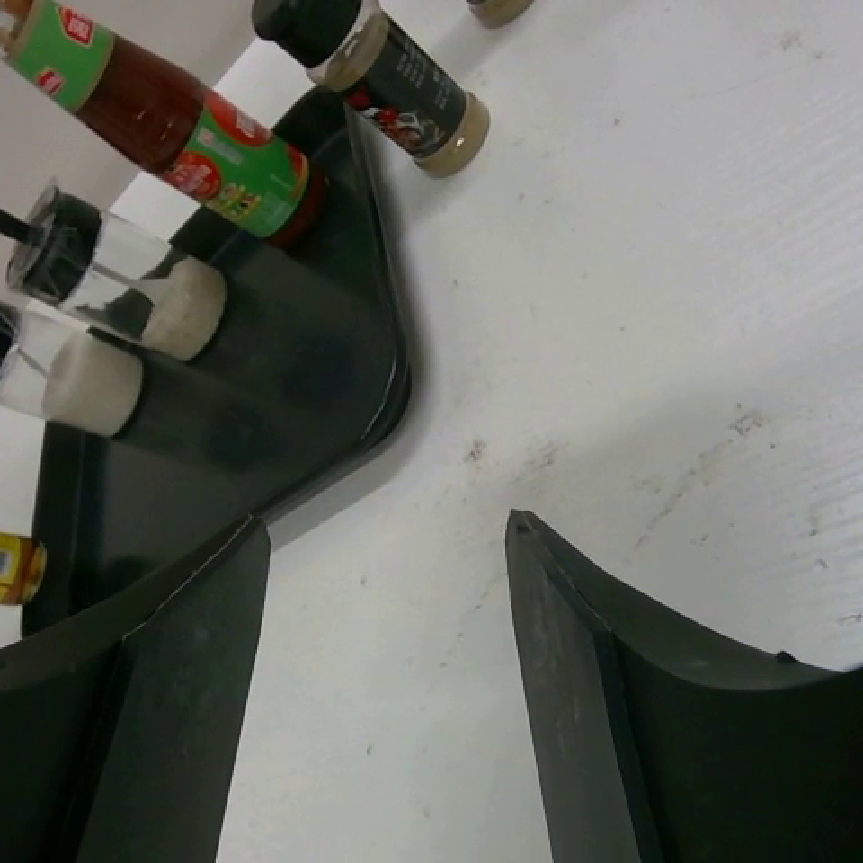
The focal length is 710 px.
<question>Camera view: the black tray near (295,391) left or right of the gripper?</question>
<answer>left</answer>
<question>Tool tip moves 4.4 inches along its heading. Still short of the black tray near (295,391) afterwards?</question>
<answer>yes</answer>
